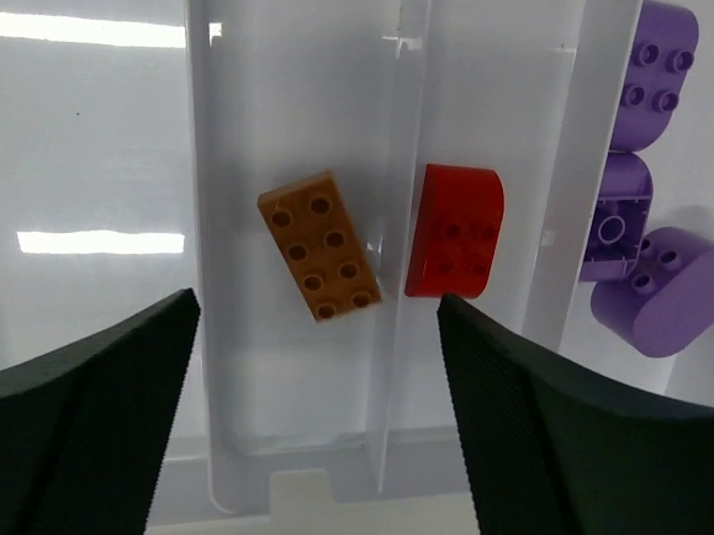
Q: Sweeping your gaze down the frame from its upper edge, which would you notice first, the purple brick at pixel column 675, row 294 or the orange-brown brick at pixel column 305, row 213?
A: the orange-brown brick
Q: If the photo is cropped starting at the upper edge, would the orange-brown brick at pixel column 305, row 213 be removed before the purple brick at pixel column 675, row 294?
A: yes
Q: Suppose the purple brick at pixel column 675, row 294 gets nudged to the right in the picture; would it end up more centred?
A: no
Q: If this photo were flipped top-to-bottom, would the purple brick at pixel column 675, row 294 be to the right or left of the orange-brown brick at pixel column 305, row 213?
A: right
